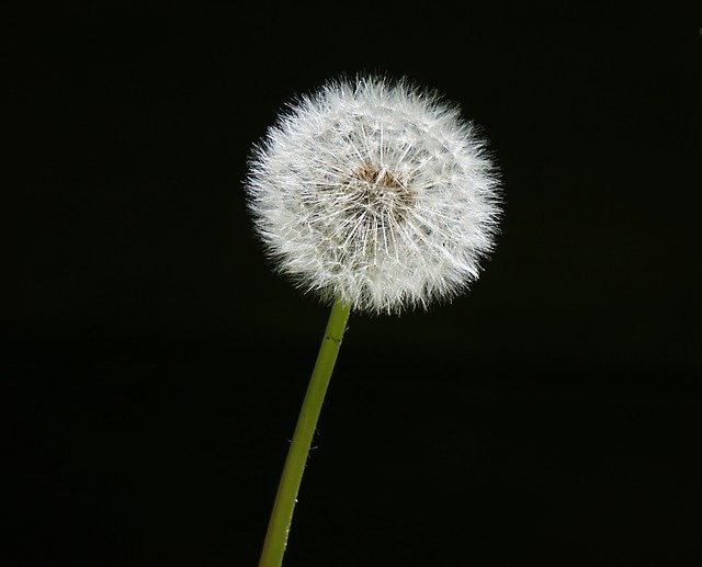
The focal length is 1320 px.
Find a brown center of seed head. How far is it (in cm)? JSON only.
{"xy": [381, 192], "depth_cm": 24.3}
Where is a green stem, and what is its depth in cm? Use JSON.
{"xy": [303, 438], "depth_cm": 22.1}
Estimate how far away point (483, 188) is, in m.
0.26
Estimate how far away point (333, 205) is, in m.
0.24
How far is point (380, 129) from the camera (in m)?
0.25
